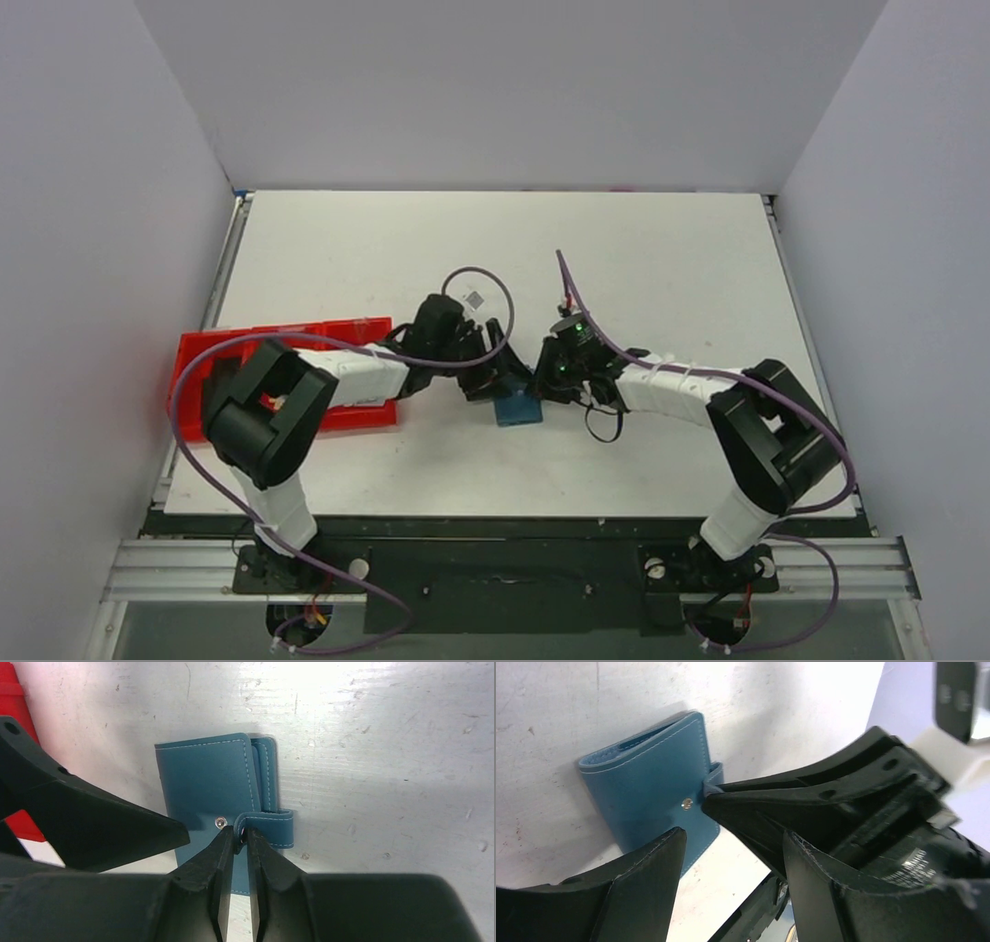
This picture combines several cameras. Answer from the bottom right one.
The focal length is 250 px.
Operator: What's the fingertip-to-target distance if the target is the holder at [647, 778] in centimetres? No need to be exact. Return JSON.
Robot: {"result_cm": 6}
